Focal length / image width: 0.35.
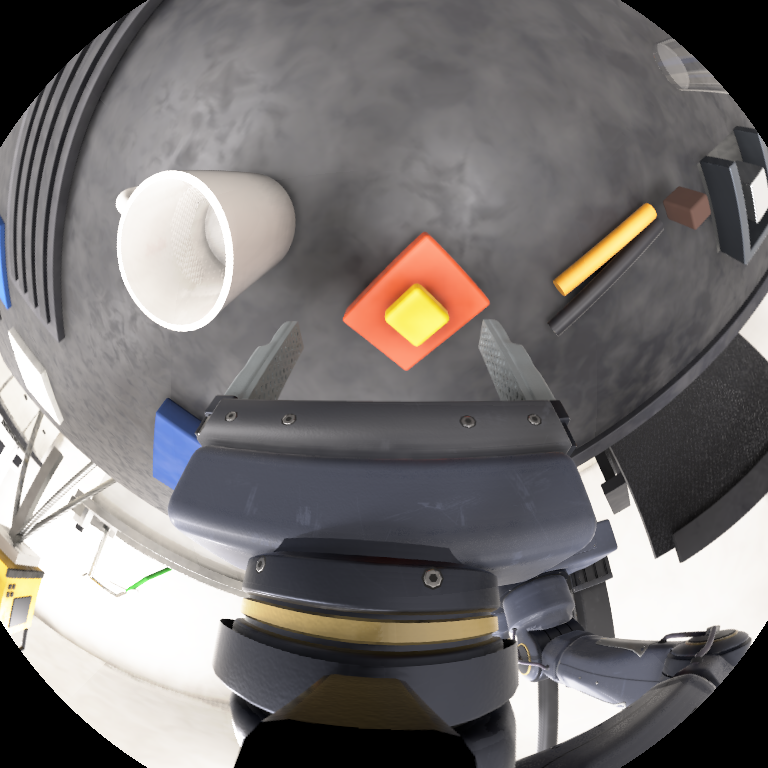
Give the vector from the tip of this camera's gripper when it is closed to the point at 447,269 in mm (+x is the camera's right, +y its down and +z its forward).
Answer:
(40, -47, 9)

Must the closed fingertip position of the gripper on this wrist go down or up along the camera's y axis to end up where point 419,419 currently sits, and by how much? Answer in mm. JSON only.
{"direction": "down", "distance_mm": 41}

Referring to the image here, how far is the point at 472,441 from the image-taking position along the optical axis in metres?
0.07

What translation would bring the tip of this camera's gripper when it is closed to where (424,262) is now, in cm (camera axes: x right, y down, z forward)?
(2.4, -5.0, 0.7)

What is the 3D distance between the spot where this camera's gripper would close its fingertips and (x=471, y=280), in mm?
73

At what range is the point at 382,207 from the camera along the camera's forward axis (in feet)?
0.54

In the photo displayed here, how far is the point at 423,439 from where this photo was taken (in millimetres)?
68

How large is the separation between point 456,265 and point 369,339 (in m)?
0.09

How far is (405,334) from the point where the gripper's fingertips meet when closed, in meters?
0.03

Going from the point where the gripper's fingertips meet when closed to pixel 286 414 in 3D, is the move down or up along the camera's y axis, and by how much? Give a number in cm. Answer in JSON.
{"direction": "down", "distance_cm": 4.0}

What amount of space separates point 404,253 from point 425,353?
0.08 metres

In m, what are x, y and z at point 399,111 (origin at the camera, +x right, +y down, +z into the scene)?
(0.010, -0.181, 0.116)

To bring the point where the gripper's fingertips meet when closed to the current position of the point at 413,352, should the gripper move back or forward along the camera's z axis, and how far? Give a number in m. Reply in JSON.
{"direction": "forward", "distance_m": 0.054}

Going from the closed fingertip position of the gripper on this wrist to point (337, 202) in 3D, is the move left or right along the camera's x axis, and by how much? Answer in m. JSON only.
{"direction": "left", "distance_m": 0.036}

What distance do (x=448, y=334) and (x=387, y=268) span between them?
6.8 centimetres

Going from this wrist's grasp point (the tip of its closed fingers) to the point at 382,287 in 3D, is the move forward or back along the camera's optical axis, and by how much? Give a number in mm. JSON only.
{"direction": "forward", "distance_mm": 21}

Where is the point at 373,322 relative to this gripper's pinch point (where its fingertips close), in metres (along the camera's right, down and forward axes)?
(-0.011, -0.015, 0.038)

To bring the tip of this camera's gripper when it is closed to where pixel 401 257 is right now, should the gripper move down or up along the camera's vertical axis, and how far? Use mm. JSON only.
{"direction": "up", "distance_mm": 54}

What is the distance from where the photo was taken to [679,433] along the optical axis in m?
0.35

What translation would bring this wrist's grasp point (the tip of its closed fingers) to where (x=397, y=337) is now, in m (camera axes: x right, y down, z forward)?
(0.007, -0.005, 0.046)
